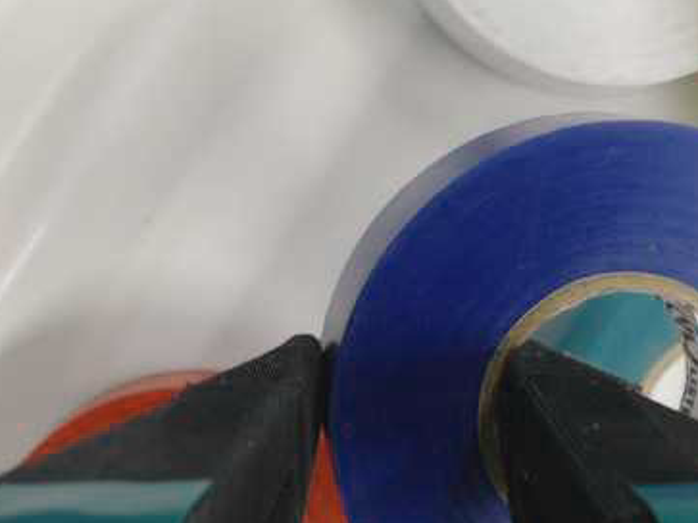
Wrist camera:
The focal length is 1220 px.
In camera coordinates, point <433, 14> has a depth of twenty-two centimetres.
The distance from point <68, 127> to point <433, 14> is seven centimetres.
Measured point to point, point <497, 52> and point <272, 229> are five centimetres apart.
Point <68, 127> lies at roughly twenty-one centimetres from the camera.
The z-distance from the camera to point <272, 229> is twenty-two centimetres.
